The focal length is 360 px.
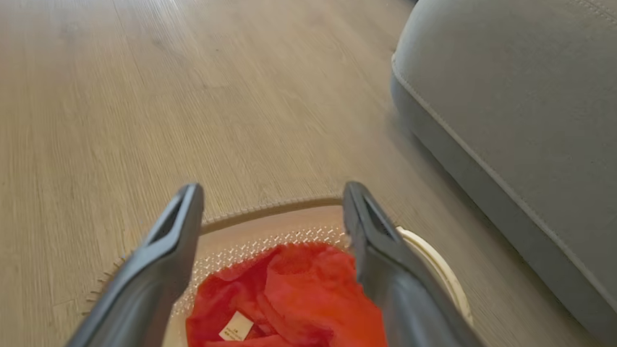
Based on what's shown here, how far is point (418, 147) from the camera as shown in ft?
2.227

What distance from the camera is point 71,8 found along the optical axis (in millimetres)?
695

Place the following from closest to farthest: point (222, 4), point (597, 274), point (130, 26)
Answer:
point (597, 274) < point (130, 26) < point (222, 4)

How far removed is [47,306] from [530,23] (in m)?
0.642

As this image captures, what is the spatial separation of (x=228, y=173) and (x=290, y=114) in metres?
0.180

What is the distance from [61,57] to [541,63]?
0.759m

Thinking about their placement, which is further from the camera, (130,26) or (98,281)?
(130,26)

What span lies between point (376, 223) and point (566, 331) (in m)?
0.588

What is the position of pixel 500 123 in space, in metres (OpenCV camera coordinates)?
(0.248, -0.065, 0.470)

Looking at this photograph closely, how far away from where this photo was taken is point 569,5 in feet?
1.266

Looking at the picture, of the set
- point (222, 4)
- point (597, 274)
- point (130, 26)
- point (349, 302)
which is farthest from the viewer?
point (222, 4)

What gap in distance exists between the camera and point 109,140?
1.735 feet

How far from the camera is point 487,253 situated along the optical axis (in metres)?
0.573

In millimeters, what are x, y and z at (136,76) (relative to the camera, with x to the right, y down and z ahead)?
(-320, -180, 623)

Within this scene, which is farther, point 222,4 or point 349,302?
point 222,4

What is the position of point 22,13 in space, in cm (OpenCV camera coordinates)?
(-58.7, -32.8, 65.1)

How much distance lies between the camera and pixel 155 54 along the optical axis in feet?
2.191

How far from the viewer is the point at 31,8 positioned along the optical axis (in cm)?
66.7

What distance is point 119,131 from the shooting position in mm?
543

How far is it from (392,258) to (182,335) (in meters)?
0.371

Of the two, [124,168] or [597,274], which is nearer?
[597,274]

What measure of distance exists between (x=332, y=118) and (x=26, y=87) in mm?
536

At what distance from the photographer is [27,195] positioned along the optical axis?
0.448 metres
